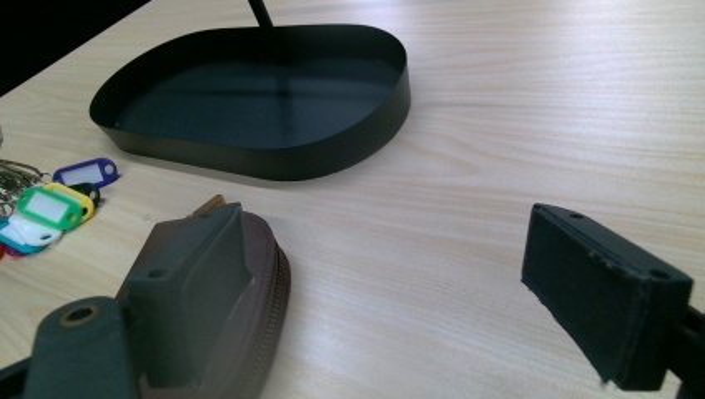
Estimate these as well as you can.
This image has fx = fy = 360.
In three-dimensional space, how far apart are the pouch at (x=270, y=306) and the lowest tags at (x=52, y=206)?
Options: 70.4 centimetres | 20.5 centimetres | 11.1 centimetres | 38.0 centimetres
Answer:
20.5 centimetres
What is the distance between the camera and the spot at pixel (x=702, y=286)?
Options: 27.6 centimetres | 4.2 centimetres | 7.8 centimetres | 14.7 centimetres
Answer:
14.7 centimetres
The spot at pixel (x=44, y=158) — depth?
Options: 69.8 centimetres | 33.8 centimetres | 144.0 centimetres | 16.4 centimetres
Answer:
33.8 centimetres
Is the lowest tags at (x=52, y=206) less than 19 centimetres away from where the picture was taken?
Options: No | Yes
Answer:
No
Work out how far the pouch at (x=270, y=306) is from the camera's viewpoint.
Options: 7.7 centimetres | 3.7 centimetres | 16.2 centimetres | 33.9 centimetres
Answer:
16.2 centimetres
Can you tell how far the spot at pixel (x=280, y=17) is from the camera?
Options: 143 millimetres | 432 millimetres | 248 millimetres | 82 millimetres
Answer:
432 millimetres
